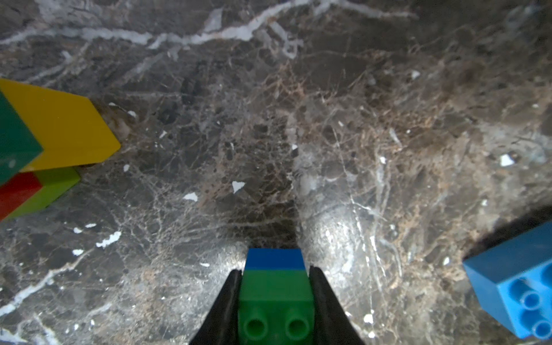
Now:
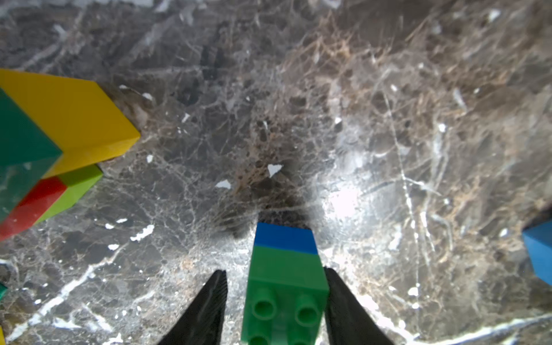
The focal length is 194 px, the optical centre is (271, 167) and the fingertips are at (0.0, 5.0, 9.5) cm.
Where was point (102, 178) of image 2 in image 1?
[79, 182]
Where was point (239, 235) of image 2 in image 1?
[202, 248]
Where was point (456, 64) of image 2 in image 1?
[390, 109]
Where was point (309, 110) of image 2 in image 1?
[269, 136]
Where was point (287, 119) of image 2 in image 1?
[251, 142]
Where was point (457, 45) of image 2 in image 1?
[389, 94]
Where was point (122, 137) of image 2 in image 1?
[103, 145]
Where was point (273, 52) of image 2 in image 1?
[241, 87]
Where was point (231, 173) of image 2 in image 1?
[198, 186]
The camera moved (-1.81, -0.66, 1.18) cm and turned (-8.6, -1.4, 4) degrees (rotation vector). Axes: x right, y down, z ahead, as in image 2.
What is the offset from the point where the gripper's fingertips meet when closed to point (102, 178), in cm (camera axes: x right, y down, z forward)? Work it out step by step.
Match in image 1: (79, 182)
Lens distortion: small
Without the rotation = (79, 182) rotated by (8.6, 1.4, -4) degrees = (90, 166)
Disparity in x = 90 - 102 = -12 px
Pixels from centre = 90 - 271 = -181 px
Depth = (focal length * move right - pixels from centre * move ahead) / disparity = (194 * (-1.81) - (-181) * 1.18) / (-12) = (-351.14 - (-213.58)) / (-12) = -137.56 / (-12) = 11.5 cm
Right of the camera = (x - centre x) * depth / focal length = (102 - 271) * 11.5 / 194 = -10.0 cm
Down from the camera = (y - centre y) * depth / focal length = (178 - 167) * 11.5 / 194 = 0.7 cm
From the fingertips = (right, down, depth) - fingertips = (-10.0, 0.7, 11.5) - (0.0, 5.0, 9.5) = (-10.0, -4.3, 2.0) cm
If I closed now, would that point be between the fingertips? no
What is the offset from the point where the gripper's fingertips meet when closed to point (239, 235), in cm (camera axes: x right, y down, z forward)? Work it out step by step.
Match in image 1: (202, 248)
Lens distortion: small
Without the rotation = (202, 248) rotated by (8.6, 1.4, -4) degrees = (215, 219)
Disparity in x = 215 - 239 = -24 px
Pixels from centre = 215 - 271 = -56 px
Depth = (focal length * move right - pixels from centre * move ahead) / disparity = (194 * (-1.81) - (-56) * 1.18) / (-24) = (-351.14 - (-66.08)) / (-24) = -285.06 / (-24) = 11.9 cm
Right of the camera ~ -1.9 cm
Down from the camera ~ 3.9 cm
From the fingertips = (right, down, depth) - fingertips = (-1.9, 3.9, 11.9) - (0.0, 5.0, 9.5) = (-1.9, -1.1, 2.4) cm
If I closed now, would that point be between the fingertips? no
